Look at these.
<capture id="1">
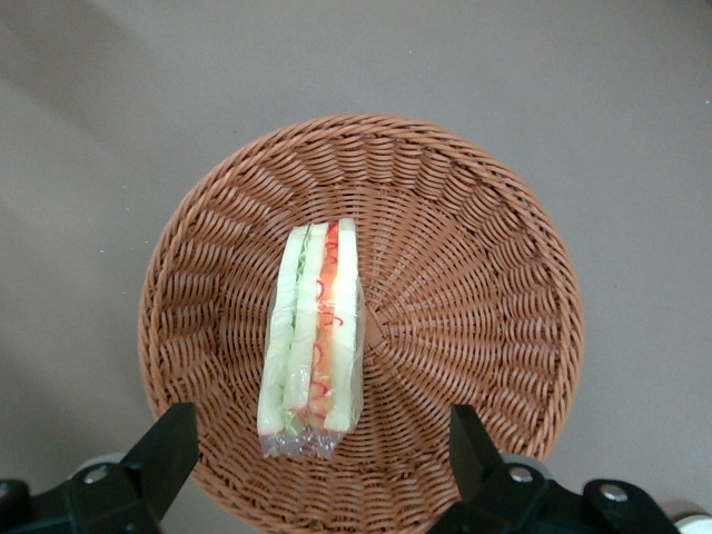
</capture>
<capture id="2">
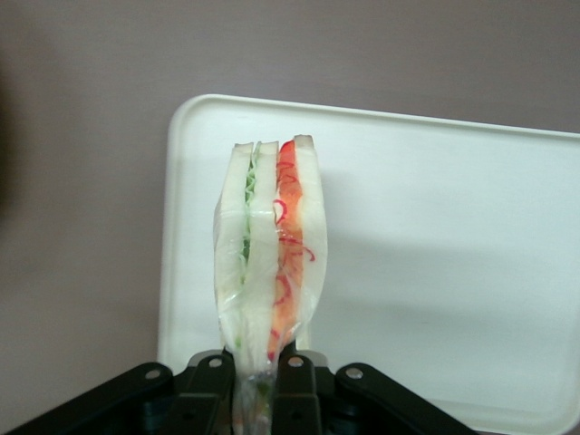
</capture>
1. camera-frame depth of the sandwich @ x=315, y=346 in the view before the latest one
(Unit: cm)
23.5
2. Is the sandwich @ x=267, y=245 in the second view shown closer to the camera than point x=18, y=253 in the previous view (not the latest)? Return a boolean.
True
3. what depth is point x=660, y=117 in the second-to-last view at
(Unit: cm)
33.5
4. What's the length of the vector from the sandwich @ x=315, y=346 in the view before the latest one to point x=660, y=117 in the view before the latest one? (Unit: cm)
32.2
